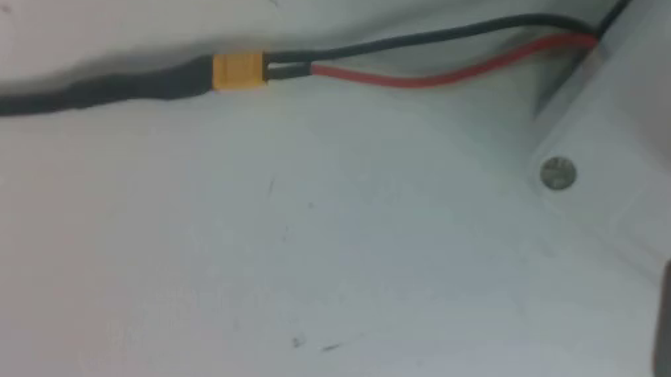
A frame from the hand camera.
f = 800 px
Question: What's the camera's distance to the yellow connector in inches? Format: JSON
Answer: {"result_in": 9.3}

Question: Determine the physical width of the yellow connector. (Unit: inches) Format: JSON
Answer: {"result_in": 0.4}

